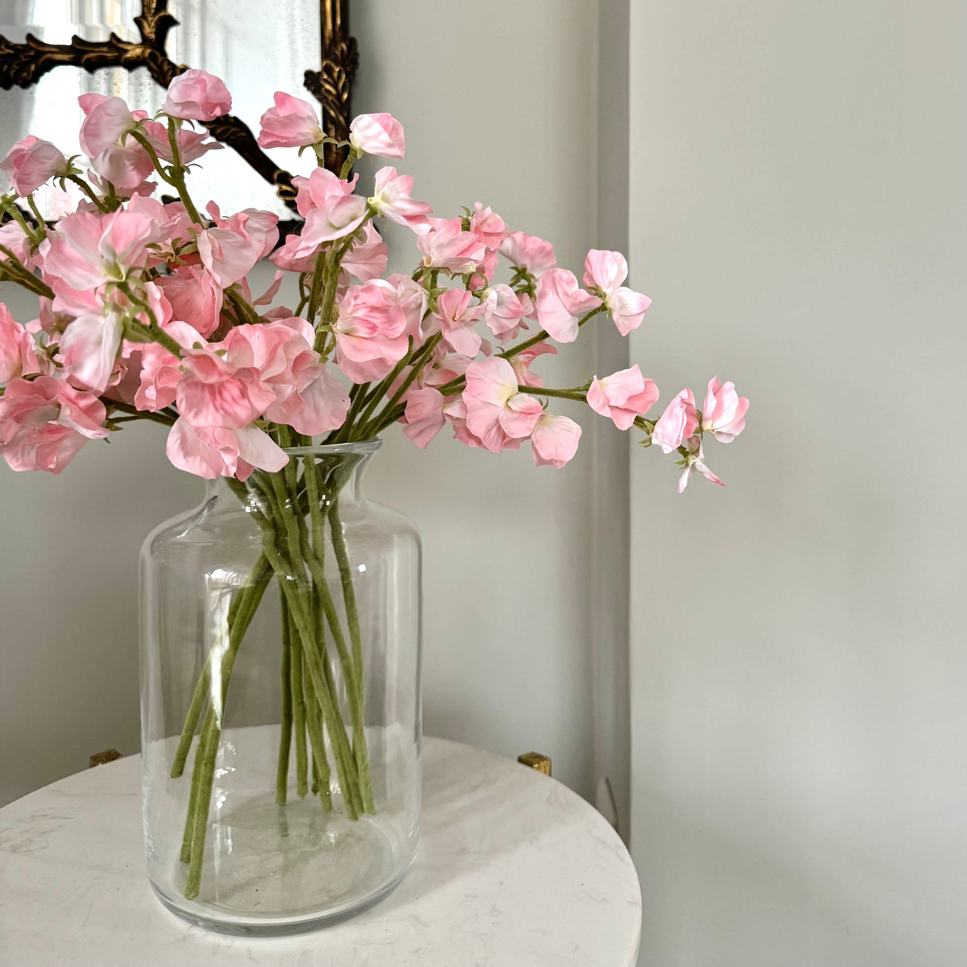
Judging by eye, the pink sweet pea flower at (290, 374) is 64cm from the camera.
The span of the pink sweet pea flower at (290, 374) along its longest direction is 7cm.
From one end to the other, the clear glass vase is roughly 31cm.
The real-world width of the clear glass vase is close to 18cm.
